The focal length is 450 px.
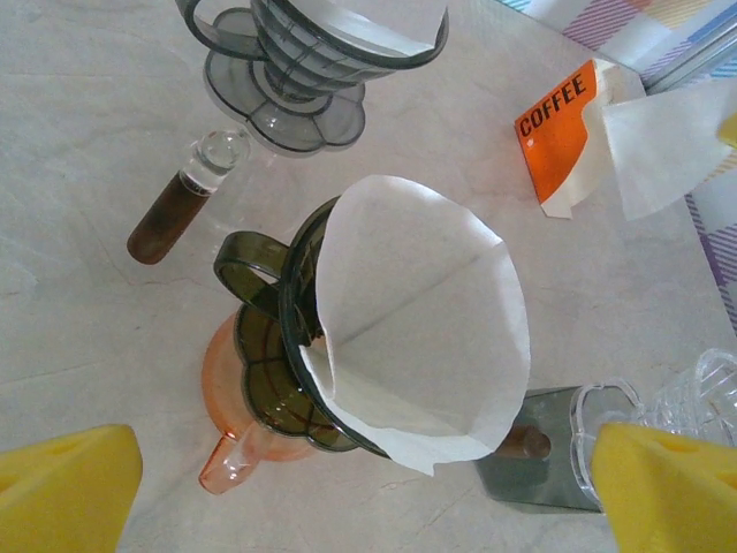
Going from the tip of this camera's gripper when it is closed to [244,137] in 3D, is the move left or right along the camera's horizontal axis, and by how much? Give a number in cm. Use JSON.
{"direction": "left", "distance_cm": 6.1}

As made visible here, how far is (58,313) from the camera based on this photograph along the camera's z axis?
259mm

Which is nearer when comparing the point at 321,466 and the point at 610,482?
the point at 610,482

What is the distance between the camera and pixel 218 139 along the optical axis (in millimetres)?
223

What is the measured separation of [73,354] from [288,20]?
214 millimetres

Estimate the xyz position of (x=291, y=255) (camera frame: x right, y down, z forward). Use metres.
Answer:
(-0.023, -0.008, 0.152)

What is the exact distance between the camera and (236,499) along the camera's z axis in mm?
269

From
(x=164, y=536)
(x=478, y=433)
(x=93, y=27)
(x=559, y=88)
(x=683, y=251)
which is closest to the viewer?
(x=478, y=433)

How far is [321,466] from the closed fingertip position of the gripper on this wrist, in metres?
0.227

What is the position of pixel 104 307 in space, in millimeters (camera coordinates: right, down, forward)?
(-156, 17, 271)

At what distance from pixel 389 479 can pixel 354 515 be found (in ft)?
0.116

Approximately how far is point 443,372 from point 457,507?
0.660 ft

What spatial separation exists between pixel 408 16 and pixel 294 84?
7.1 cm

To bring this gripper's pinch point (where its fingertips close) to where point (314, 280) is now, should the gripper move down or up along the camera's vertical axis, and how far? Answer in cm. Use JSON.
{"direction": "up", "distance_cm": 3.4}

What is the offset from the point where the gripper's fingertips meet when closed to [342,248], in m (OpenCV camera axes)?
(-0.008, -0.046, 0.077)

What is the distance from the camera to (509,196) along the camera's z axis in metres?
0.498

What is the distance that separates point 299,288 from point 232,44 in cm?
13.1

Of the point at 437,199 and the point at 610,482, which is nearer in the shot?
the point at 610,482

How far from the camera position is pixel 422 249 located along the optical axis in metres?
0.197

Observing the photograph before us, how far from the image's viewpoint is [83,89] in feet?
1.022

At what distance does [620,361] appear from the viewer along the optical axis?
1.610ft

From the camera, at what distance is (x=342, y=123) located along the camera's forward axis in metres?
0.258

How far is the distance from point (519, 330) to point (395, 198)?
2.80 inches

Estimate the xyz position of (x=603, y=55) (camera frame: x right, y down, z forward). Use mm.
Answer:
(411, -377, 759)

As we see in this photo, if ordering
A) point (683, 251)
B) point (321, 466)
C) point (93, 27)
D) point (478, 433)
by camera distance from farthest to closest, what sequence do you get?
point (683, 251) → point (93, 27) → point (321, 466) → point (478, 433)

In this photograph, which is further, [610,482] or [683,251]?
[683,251]

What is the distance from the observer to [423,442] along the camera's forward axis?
0.482ft
